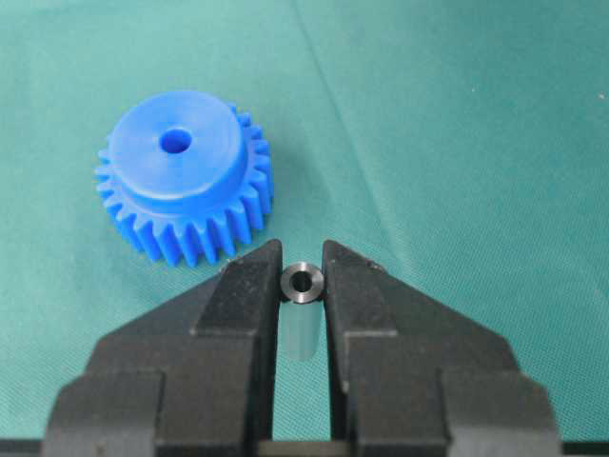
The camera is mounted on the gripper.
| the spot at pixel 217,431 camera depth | 7.9 cm |
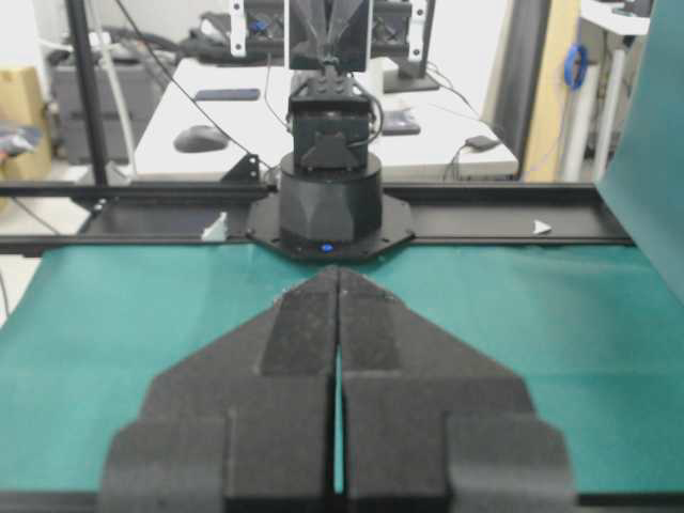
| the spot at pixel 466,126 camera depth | 130.1 cm |
